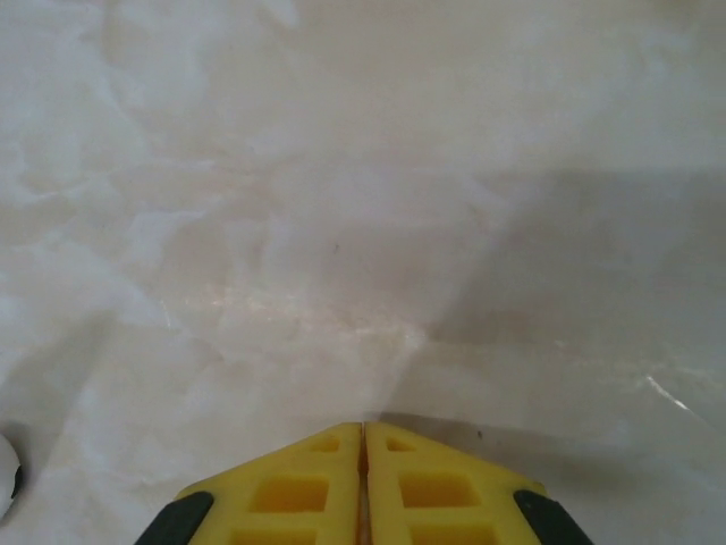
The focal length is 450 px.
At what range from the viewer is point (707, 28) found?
84 mm

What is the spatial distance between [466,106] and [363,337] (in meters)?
0.054

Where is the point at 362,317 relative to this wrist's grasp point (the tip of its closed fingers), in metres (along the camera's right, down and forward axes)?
(-0.001, -0.027, 0.003)

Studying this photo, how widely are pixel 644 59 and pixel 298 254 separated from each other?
8.0 centimetres

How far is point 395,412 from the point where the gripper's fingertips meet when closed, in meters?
0.009

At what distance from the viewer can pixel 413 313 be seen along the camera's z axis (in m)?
0.094

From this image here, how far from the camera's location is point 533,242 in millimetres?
89

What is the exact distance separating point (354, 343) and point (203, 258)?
0.042 meters

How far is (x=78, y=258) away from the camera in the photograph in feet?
0.381

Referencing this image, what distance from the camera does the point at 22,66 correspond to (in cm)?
12.6

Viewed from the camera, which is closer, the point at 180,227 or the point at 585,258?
the point at 585,258

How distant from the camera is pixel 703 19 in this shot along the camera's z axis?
0.084m

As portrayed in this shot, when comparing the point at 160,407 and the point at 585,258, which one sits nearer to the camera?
the point at 585,258

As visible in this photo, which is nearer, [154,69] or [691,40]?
[691,40]

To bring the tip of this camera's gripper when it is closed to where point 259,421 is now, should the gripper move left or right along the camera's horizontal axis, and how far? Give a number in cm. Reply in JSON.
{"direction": "left", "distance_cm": 2.4}

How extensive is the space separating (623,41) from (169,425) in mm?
129

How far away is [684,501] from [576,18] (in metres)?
0.095

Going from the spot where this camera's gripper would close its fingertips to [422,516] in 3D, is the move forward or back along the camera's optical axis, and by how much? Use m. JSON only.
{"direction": "back", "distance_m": 0.035}

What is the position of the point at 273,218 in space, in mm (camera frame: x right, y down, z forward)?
(-21, -14, 103)

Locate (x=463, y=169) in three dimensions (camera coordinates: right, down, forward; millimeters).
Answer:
(21, -23, 93)

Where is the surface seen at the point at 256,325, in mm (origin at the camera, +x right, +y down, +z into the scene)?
(-24, 11, 103)

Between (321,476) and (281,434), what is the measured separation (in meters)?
0.032

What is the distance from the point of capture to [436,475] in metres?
0.071

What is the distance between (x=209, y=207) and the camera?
0.353 ft

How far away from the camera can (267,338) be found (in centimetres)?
10.2
